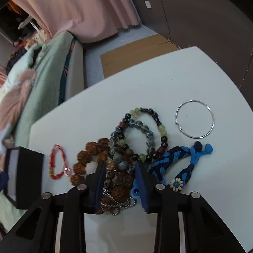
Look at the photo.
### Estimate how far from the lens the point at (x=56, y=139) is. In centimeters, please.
19.7

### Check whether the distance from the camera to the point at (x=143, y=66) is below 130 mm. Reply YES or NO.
NO

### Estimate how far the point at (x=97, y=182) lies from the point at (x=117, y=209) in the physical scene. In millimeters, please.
72

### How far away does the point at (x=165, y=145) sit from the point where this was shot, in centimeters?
12.6

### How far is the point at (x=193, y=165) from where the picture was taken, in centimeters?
10.5

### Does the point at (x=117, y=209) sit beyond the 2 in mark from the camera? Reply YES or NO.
YES

